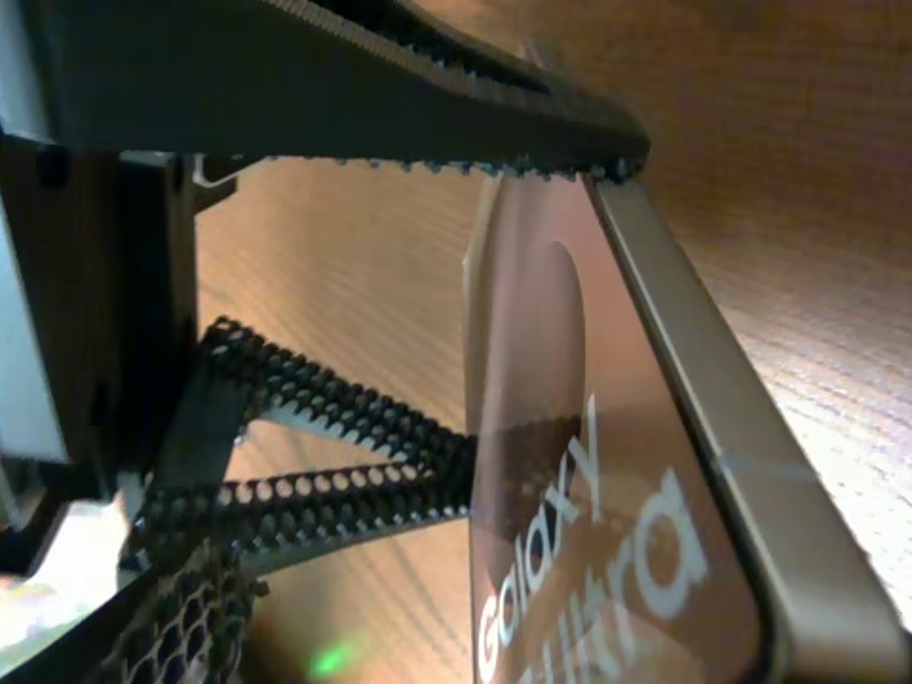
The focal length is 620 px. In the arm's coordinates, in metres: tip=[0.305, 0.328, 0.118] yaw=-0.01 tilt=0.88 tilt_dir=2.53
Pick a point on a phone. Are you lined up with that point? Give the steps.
Phone: at (641, 502)
Going straight down, the gripper lands at: (722, 466)
Offset right in the picture: about 0.036 m (measured in the arm's xy plane; from this camera angle, the point appears left of the landing spot)
Offset up in the picture: about 0.016 m (measured in the arm's xy plane; from this camera angle, the point appears below the landing spot)
Picture right, in the arm's axes = (cos(yaw), sin(yaw)) = (cos(-0.01), sin(-0.01)) = (1.000, -0.010)
Picture up, in the arm's axes = (-sin(yaw), cos(yaw)) = (0.010, 1.000)
Move = offset right * picture right + offset up * picture up = 0.036 * (1.000, -0.010) + 0.016 * (0.010, 1.000) = (0.036, 0.016) m
Target = tip + move = (0.305, 0.328) + (0.036, 0.016) = (0.341, 0.344) m
Distance to move = sqrt(0.036^2 + 0.016^2) = 0.039 m
Lined up (within 0.02 m)? 0.039 >= 0.02, so no
